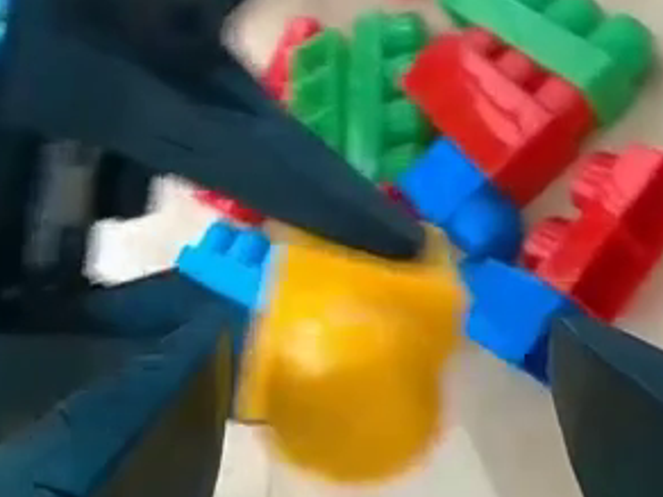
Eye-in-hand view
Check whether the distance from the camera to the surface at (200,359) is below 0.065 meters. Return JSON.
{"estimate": false}
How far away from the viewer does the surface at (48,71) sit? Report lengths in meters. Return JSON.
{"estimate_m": 0.127}
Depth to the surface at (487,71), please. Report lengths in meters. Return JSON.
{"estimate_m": 0.346}
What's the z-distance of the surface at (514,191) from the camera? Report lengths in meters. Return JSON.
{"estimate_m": 0.323}
